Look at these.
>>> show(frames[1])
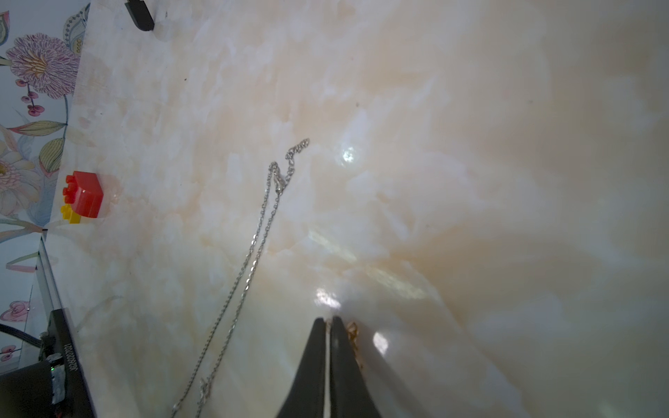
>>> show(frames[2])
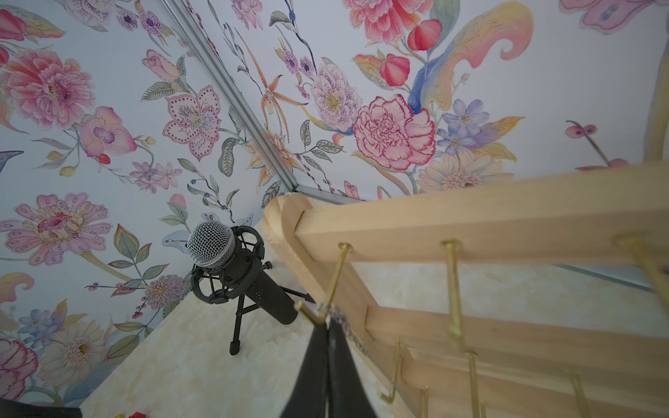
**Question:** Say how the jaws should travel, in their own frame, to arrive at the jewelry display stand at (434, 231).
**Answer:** Looks like 35 mm right, 45 mm up and 2 mm forward.

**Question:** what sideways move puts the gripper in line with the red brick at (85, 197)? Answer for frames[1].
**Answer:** 276 mm left, approximately.

